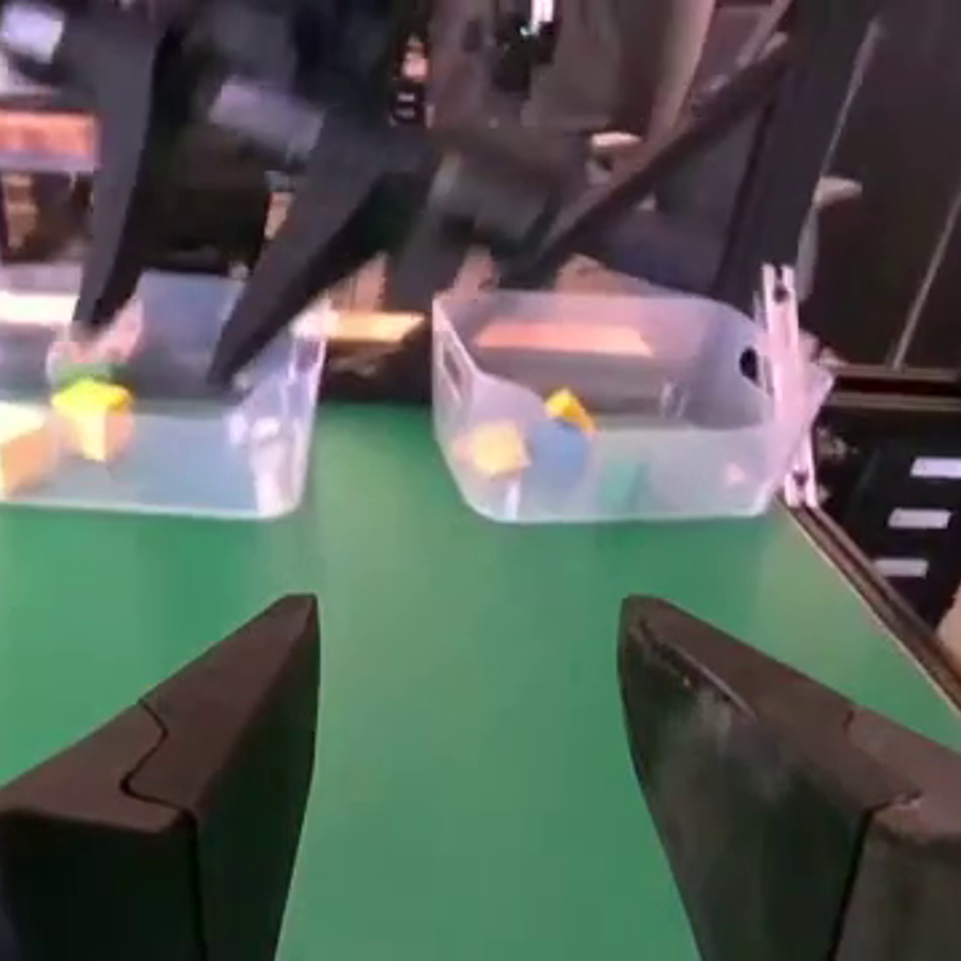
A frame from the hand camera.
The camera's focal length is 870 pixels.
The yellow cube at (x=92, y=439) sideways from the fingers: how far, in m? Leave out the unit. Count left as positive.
+0.16
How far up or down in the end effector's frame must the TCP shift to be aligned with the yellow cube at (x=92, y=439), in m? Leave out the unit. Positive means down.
+0.06
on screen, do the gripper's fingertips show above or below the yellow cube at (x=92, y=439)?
below
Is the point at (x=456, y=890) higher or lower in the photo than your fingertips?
lower
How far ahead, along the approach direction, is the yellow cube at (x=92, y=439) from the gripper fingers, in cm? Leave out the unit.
30
